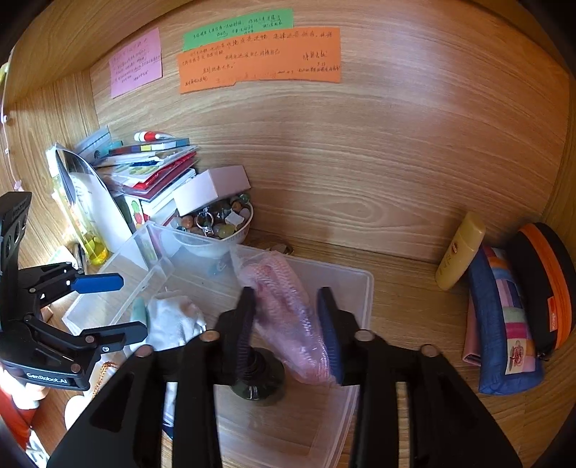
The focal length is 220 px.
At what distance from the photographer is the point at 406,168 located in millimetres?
212

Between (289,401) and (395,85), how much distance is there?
0.313 m

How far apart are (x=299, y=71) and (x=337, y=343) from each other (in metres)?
0.239

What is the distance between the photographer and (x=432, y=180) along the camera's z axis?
20.7 cm

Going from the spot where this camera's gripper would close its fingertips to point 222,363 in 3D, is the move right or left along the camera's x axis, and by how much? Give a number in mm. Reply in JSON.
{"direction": "left", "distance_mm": 23}

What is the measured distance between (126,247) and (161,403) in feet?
0.685

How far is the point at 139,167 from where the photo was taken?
0.716 feet

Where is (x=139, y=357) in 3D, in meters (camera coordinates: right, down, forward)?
(-0.054, 0.044, 0.061)

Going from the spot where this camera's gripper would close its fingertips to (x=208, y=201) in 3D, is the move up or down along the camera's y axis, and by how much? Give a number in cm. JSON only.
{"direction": "up", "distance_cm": 7.9}

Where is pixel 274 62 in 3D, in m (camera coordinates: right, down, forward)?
(-0.010, -0.189, 0.182)

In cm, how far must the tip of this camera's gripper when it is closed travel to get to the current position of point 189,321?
9.0

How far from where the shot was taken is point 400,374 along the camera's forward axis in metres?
0.063

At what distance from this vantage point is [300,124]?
0.223 metres

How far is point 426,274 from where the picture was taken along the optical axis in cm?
25.5

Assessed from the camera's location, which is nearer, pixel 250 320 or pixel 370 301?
pixel 250 320

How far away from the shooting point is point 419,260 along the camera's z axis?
0.278 m

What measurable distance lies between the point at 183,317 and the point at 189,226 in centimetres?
12.8

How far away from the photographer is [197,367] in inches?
2.36

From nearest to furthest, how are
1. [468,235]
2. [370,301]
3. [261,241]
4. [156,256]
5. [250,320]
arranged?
[250,320]
[370,301]
[468,235]
[156,256]
[261,241]

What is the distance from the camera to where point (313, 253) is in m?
0.299

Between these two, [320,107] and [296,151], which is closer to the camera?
[320,107]

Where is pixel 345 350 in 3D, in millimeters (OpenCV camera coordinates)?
(22, 41, 72)

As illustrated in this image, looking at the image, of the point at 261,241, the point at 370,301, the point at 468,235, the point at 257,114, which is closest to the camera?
the point at 370,301

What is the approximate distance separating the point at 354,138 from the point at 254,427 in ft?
0.975

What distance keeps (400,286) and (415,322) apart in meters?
0.053

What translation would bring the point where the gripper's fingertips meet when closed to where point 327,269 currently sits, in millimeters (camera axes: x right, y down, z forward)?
(35, -12, 52)
